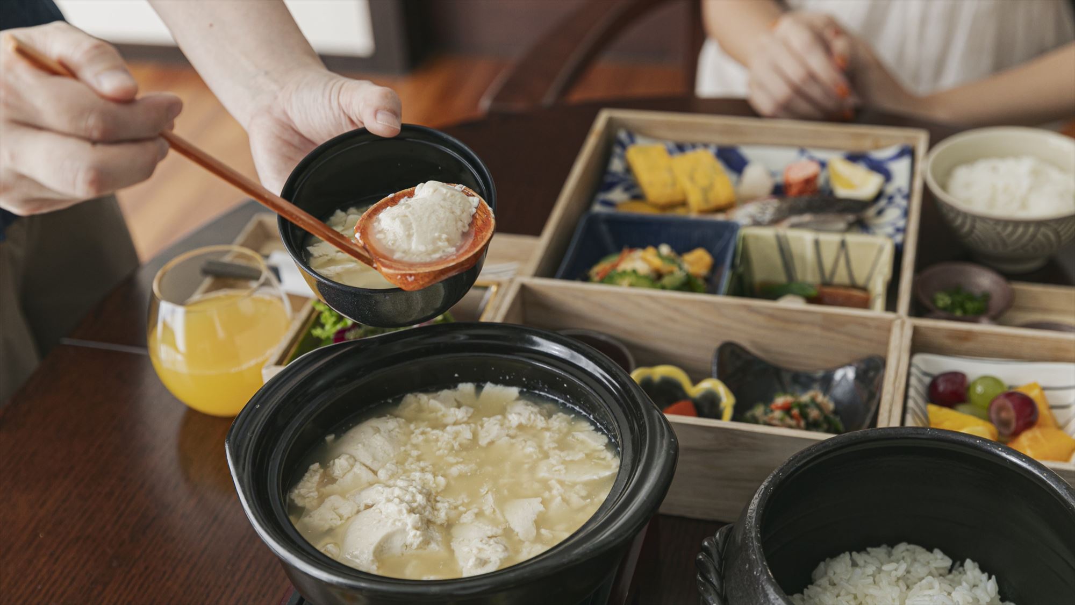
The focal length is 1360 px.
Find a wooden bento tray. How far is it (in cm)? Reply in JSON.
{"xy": [692, 349], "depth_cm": 83.6}
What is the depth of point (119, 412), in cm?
80.2
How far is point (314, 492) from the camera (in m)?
0.646
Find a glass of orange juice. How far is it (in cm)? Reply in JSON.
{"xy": [216, 325], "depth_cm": 77.4}
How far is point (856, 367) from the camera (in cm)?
79.5
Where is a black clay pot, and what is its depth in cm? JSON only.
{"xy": [435, 368], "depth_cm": 68.9}
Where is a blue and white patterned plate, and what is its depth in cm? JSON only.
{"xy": [776, 162], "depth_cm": 102.6}
